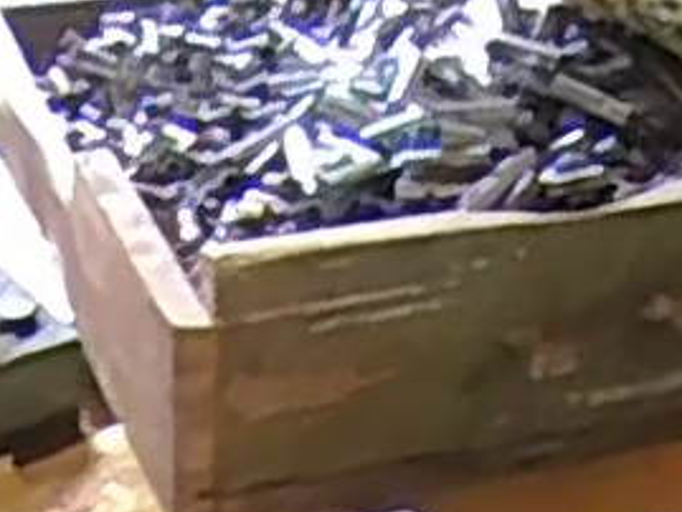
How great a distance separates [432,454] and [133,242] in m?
0.15

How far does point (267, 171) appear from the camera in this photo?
2.571 feet

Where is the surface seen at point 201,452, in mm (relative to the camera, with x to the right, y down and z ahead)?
(-54, 75, 671)

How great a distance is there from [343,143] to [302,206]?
1.82 inches

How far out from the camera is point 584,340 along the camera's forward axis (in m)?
0.71

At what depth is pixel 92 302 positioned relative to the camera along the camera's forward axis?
0.77 m

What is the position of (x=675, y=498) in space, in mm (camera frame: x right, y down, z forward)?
(148, 107, 779)

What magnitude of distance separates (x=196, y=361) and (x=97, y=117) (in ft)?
0.93

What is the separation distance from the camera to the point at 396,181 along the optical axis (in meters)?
0.75

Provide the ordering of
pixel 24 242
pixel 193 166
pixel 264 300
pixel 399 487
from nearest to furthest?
1. pixel 264 300
2. pixel 399 487
3. pixel 193 166
4. pixel 24 242

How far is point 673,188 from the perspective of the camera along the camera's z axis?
72.3 cm

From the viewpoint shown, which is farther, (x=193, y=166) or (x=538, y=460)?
(x=193, y=166)

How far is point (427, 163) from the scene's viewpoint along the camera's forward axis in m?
0.75

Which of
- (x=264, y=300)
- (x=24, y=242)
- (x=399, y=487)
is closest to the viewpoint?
(x=264, y=300)

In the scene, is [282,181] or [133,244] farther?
[282,181]

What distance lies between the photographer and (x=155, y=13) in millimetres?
1025

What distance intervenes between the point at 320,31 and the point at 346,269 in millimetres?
357

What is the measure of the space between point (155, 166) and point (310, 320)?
0.592 ft

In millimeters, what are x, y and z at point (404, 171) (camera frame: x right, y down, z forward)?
(27, -37, 752)

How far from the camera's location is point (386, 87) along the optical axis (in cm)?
80.7

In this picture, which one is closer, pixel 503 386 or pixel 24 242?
pixel 503 386

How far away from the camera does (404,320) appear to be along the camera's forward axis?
26.95 inches

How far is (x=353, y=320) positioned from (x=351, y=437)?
0.175 ft
